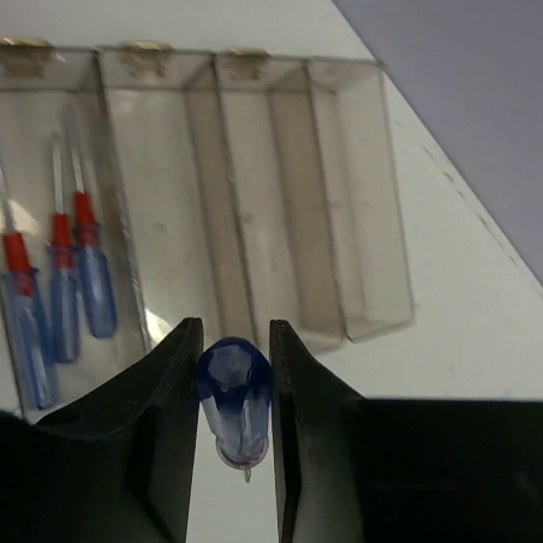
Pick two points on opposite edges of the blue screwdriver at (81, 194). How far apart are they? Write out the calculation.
Real size ≈ 16.3 cm
Edge pixels: (67, 111), (105, 337)
Apparent size = sqrt((105 - 67)^2 + (337 - 111)^2) = 229 px
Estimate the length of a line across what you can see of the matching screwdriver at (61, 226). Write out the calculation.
Real size ≈ 16.0 cm
Edge pixels: (58, 134), (66, 363)
Apparent size = sqrt((66 - 58)^2 + (363 - 134)^2) = 229 px
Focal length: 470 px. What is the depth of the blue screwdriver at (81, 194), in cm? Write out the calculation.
Distance = focal length * real size / apparent size = 470 * 16.3 / 229 = 33.5 cm
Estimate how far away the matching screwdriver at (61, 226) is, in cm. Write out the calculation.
Distance = focal length * real size / apparent size = 470 * 16.0 / 229 = 32.8 cm
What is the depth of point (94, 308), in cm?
32.5
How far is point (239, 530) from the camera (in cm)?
39.2
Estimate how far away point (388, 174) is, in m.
0.405
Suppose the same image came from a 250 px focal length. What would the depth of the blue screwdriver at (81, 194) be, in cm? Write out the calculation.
Distance = focal length * real size / apparent size = 250 * 16.3 / 229 = 17.8 cm
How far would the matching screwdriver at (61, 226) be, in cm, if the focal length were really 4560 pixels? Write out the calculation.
Distance = focal length * real size / apparent size = 4560 * 16.0 / 229 = 318.6 cm
